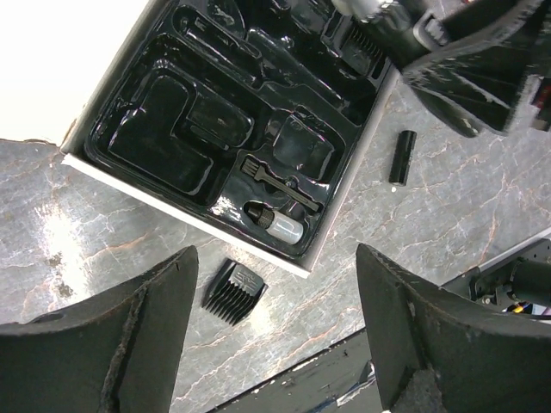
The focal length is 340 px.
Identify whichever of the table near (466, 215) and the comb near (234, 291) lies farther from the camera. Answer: The table.
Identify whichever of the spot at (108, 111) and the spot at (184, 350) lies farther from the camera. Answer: The spot at (184, 350).
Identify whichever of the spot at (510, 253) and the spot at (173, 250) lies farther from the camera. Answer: The spot at (510, 253).
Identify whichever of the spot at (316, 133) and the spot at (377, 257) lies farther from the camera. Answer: The spot at (316, 133).
